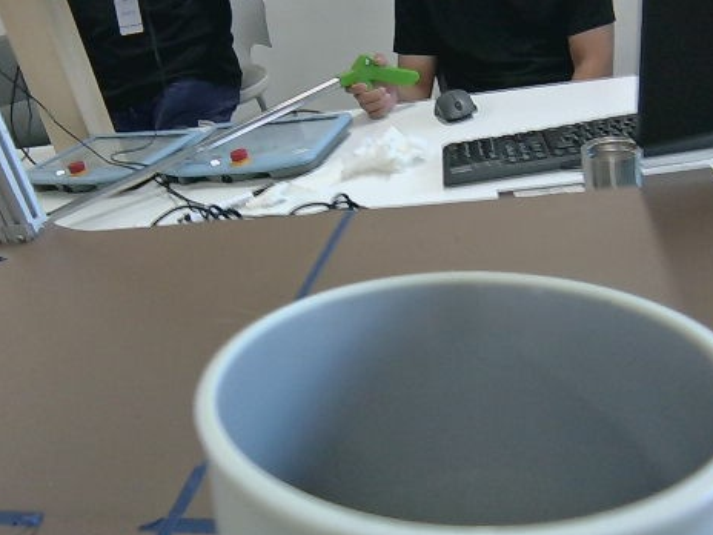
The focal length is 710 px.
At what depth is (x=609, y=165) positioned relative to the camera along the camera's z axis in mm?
691

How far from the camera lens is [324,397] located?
0.137 m

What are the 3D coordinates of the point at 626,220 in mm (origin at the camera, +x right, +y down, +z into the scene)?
(235, -41, 607)

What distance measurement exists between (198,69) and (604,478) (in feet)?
5.799

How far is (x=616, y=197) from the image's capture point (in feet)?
2.121

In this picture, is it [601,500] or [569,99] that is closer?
[601,500]

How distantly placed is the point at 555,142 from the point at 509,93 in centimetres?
33.0

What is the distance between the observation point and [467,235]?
642 millimetres

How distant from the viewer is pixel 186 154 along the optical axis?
1.217 m

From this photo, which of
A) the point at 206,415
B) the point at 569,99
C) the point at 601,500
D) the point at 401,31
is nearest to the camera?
the point at 206,415

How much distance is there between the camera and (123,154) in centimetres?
133.3

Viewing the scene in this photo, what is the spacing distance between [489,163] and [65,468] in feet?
2.256

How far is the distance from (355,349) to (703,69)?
23.89 inches

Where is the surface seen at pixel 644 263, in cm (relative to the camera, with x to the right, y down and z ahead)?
(22.4, -0.3, 54.3)

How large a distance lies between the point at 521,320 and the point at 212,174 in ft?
3.531

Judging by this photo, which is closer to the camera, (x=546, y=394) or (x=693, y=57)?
(x=546, y=394)

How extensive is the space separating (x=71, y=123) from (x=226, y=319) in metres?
1.052

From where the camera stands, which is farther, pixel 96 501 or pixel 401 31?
pixel 401 31

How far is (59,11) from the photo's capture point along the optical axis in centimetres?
142.3

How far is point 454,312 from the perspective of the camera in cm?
14.2

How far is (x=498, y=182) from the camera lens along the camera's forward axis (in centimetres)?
96.6

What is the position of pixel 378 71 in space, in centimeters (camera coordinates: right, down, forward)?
(4.1, -35.8, 128.4)

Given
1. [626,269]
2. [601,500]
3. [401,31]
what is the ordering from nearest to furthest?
[601,500] → [626,269] → [401,31]
